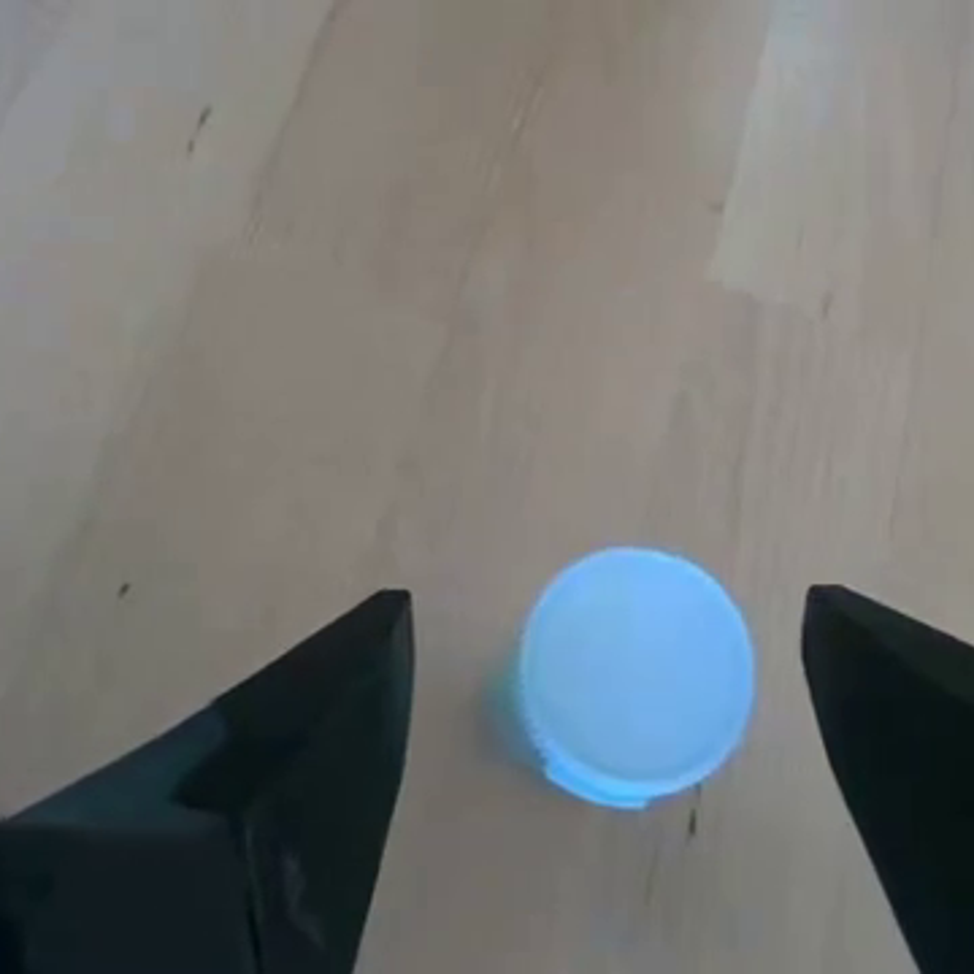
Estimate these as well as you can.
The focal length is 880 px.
<question>How much space is there between your fingertips and the pale blue-white cap (centimetres)?</question>
<answer>1.8 cm</answer>
